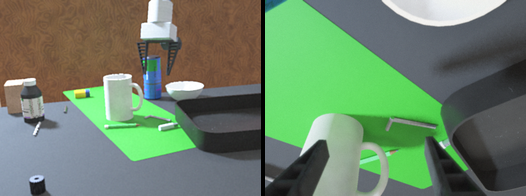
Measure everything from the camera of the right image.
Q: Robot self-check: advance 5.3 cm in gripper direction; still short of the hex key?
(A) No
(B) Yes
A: B
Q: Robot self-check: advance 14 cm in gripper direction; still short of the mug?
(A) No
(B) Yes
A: A
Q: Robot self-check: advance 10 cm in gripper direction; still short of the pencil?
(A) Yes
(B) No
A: A
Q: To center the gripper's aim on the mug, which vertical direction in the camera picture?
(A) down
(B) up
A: A
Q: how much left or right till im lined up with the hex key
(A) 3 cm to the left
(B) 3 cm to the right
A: B
